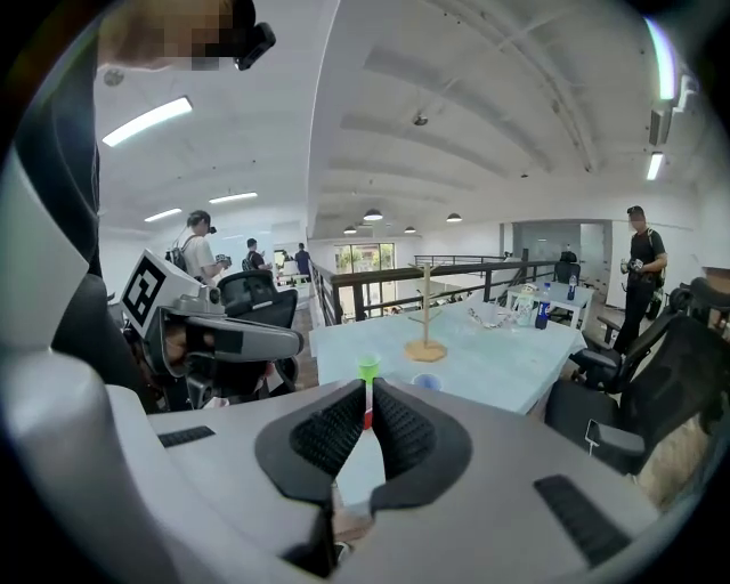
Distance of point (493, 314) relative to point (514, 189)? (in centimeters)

It comes to 572.4 cm.

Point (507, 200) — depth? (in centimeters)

Approximately 419.9 cm.

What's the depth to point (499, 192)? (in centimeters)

429.7 cm or so.

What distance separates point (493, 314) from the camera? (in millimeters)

It's 936 mm away.

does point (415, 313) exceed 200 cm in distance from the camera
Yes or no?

No

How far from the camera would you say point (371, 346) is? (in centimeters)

About 71.6 cm.

